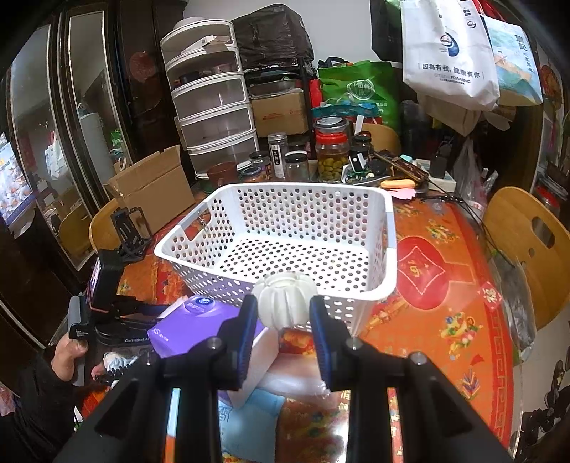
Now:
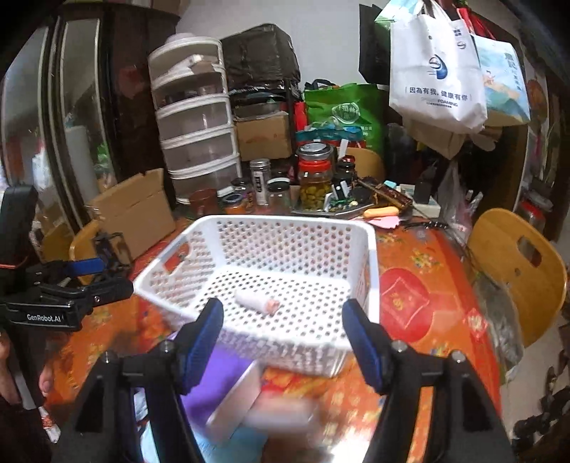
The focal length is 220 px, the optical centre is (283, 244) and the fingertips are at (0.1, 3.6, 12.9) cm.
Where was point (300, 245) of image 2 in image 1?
[319, 211]
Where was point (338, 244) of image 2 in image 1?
[356, 210]
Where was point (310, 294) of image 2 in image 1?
[329, 259]
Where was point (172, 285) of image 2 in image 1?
[193, 250]
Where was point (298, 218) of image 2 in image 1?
[317, 184]
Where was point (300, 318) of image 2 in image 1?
[319, 283]
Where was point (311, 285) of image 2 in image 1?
[330, 251]
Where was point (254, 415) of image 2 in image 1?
[272, 377]
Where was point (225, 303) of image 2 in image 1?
[246, 269]
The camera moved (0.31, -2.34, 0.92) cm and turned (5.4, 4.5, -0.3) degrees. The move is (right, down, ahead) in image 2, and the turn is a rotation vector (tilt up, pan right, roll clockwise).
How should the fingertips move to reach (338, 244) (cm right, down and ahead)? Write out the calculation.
Same point in image 1: (356, 210)
Lens distortion: too large to triangulate
Estimated depth: about 34.9 cm
Right of the camera: about 9.0 cm
Down from the camera: about 0.0 cm
From the fingertips = (right, down, depth) - fingertips = (9.0, 0.0, 34.9) - (0.1, 3.6, 12.9) = (8.9, -3.6, 22.0) cm
If I closed now, would that point be between the fingertips? no
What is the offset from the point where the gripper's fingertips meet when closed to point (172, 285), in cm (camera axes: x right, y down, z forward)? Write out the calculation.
Same point in image 1: (193, 250)
Lens distortion: too large to triangulate
Estimated depth: about 31.8 cm
Right of the camera: about -17.9 cm
Down from the camera: about 6.5 cm
From the fingertips = (right, down, depth) - fingertips = (-17.9, 6.5, 31.8) - (0.1, 3.6, 12.9) = (-18.0, 2.9, 18.9) cm
If I closed now, would that point be between the fingertips? no
